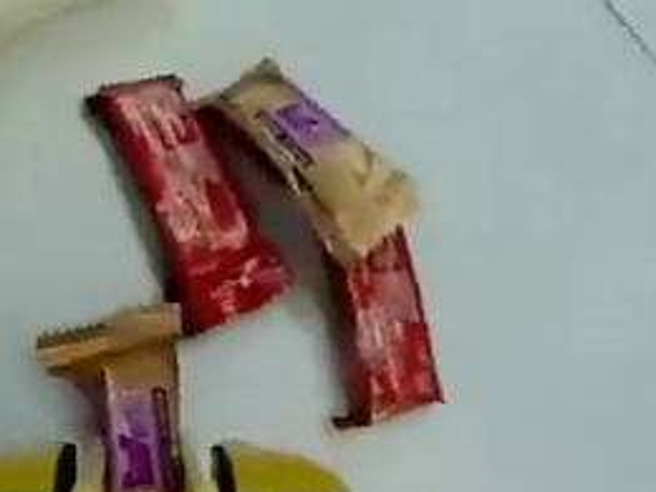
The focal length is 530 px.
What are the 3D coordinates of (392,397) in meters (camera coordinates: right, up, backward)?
(0.021, -0.043, -0.151)

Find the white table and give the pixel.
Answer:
(614, 228)

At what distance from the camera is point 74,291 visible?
146 millimetres

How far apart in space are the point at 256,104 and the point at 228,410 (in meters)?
0.098

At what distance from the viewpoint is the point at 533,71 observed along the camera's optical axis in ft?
0.837

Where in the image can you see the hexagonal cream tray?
(34, 1)

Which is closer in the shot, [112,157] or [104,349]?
[104,349]

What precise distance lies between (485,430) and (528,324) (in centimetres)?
4.4

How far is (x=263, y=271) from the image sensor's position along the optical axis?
0.519ft

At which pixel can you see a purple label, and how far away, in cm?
(137, 430), 11.8 cm

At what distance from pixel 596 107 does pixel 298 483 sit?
0.259 metres

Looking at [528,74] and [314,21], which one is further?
[528,74]

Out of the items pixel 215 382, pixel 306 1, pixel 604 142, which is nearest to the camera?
pixel 215 382

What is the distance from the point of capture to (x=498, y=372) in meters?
0.181

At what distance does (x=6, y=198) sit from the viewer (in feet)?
0.490

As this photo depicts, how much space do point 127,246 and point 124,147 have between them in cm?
3.2

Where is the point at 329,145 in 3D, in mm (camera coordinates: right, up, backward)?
(1, 30, -161)

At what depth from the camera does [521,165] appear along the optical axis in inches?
8.78

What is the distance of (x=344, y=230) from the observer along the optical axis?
0.155m

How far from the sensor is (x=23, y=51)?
0.173m
